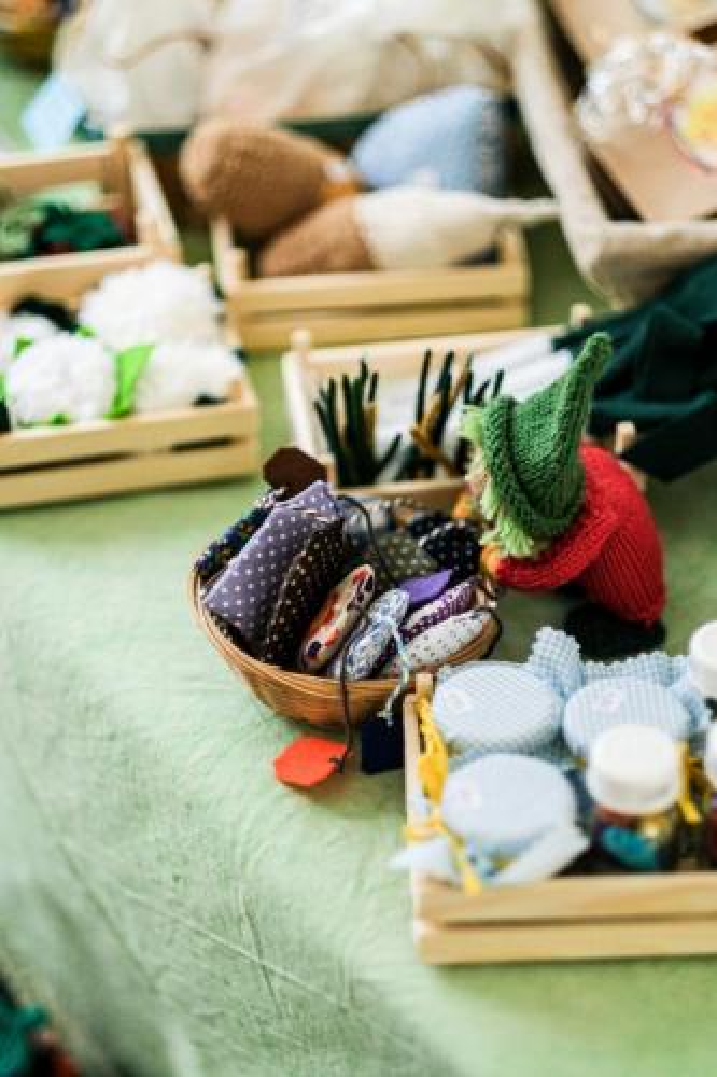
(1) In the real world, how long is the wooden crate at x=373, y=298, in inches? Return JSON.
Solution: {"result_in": 9.7}
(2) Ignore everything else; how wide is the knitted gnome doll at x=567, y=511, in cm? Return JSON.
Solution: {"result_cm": 10.6}
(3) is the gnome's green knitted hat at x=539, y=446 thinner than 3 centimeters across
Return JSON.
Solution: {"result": false}
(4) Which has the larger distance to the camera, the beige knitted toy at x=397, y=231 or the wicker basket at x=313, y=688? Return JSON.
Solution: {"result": "beige knitted toy"}
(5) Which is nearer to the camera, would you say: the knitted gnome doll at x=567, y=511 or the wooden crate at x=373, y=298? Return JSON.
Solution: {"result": "knitted gnome doll"}
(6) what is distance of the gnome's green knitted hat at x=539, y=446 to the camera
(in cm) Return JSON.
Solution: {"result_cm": 143.5}
